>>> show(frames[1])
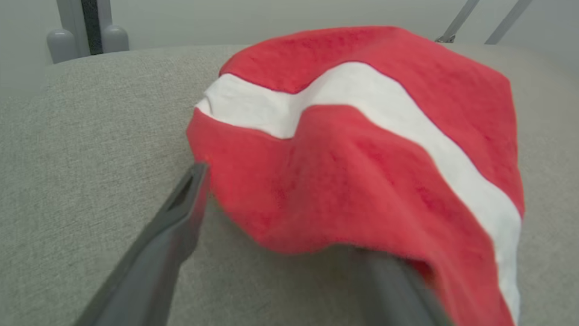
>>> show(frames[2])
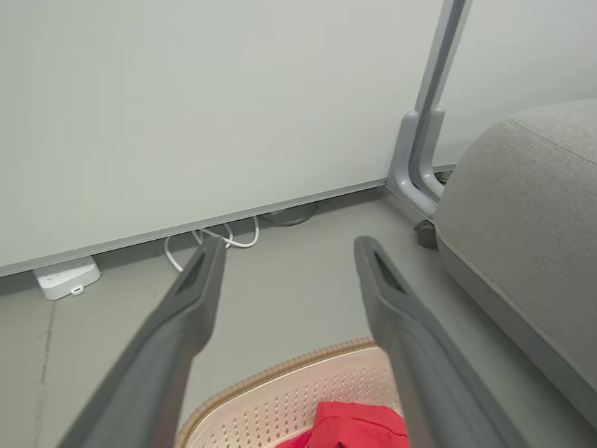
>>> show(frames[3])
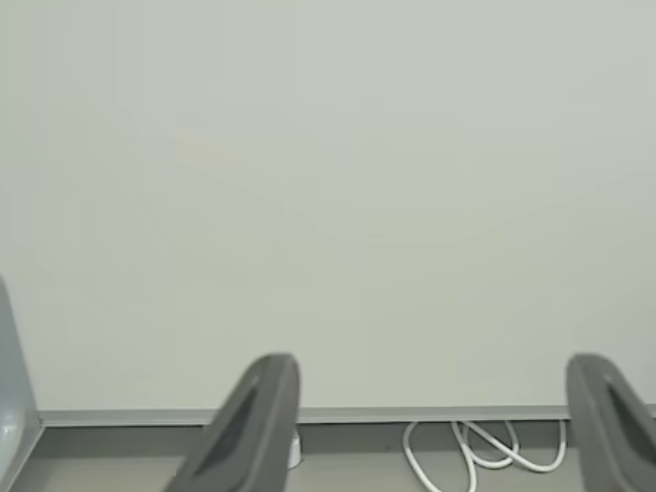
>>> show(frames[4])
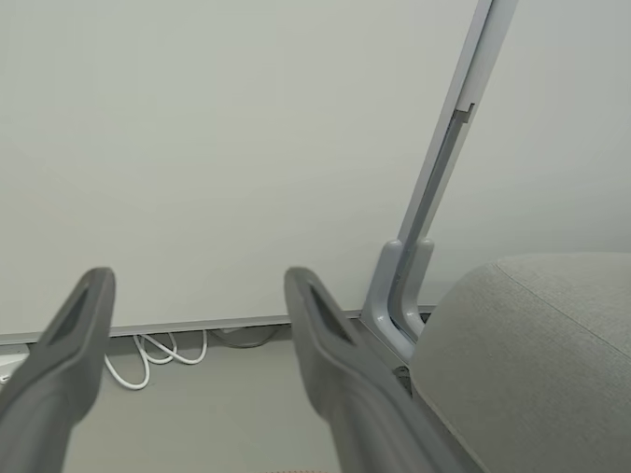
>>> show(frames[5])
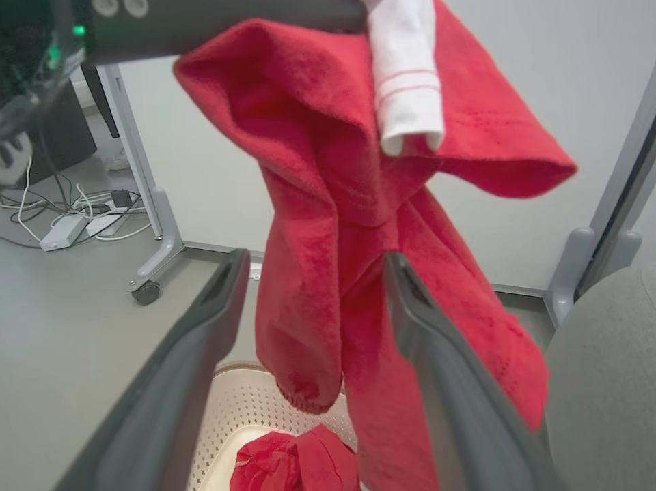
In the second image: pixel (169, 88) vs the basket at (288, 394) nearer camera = basket at (288, 394)
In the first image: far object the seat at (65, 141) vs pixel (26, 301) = seat at (65, 141)
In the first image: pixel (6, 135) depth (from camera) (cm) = 18
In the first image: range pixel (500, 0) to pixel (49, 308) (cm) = 124
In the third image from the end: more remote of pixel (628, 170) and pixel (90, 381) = pixel (90, 381)
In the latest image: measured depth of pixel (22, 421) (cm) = 58
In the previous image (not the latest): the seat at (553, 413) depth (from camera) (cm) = 54
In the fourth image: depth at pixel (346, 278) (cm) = 91
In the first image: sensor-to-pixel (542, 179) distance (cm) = 27
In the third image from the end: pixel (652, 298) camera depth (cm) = 72
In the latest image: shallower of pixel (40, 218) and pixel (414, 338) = pixel (414, 338)
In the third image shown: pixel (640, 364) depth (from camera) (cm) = 75
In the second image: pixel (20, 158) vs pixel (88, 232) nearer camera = pixel (20, 158)
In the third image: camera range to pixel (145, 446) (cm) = 85
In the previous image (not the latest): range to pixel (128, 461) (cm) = 60
